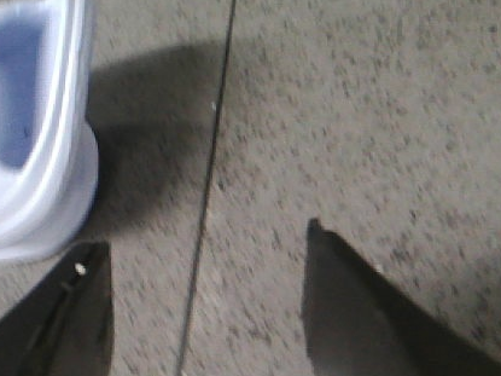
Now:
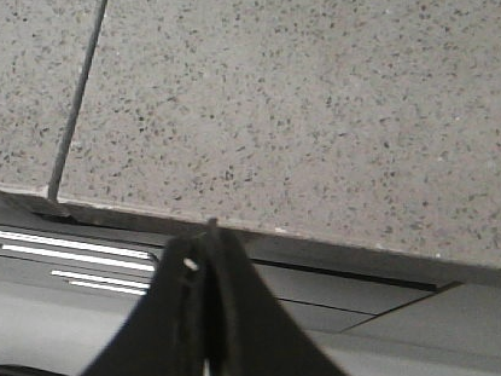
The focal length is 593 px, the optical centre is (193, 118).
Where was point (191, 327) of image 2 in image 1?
on the gripper
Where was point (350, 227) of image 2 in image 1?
out of view
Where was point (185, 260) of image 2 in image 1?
on the gripper
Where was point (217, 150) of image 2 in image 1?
out of view
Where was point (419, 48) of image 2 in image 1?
out of view
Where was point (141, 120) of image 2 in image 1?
out of view
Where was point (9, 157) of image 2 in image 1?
out of view
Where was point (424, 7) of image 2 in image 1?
out of view
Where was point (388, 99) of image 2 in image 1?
out of view
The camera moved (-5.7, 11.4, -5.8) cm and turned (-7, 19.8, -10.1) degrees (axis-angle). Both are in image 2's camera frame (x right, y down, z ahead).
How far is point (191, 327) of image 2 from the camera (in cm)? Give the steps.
Same point in image 1: it moves with the camera, so can't triangulate
Estimated depth ≈ 8.2 cm
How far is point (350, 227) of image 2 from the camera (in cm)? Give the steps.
Same point in image 1: out of view, so can't triangulate
Estimated depth ≈ 24.0 cm
